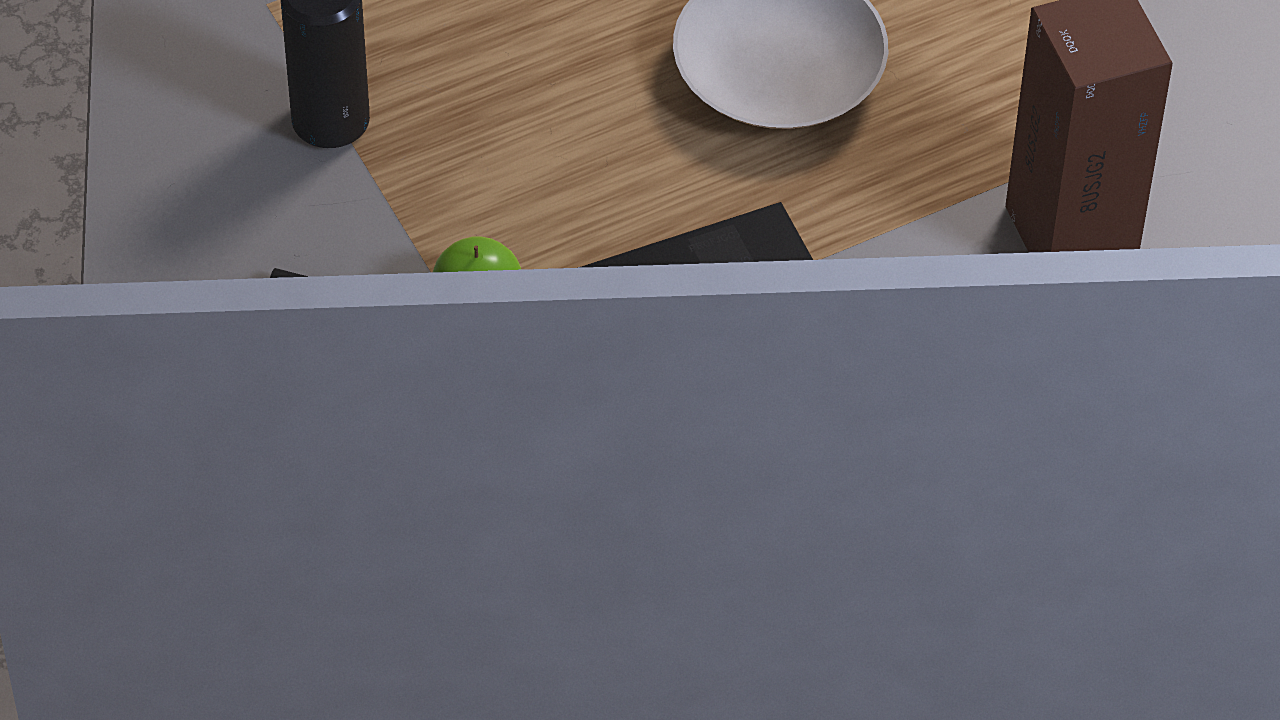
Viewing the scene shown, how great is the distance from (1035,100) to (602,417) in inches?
23.24

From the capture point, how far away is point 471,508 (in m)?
2.221

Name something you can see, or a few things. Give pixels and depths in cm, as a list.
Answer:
- can [326, 70]: 272.0 cm

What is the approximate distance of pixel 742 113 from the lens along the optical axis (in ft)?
9.179

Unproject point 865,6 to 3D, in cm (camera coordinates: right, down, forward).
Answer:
(15.5, -24.2, 283.3)

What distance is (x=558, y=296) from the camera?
6.811ft

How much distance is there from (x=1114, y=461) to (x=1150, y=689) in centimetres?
24.0

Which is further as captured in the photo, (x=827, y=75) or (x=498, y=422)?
(x=827, y=75)

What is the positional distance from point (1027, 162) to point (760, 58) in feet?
0.769

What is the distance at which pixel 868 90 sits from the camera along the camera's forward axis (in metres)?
2.787

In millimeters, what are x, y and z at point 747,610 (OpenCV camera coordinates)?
(60, 140, 2317)

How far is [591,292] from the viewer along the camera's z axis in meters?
2.078

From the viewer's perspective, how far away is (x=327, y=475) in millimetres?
2189

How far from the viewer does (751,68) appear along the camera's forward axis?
2830mm

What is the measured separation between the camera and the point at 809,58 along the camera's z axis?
283.6 cm

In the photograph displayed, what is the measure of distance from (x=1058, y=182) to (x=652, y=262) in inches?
14.41

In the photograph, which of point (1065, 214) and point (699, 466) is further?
point (1065, 214)

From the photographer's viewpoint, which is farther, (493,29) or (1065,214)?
(493,29)
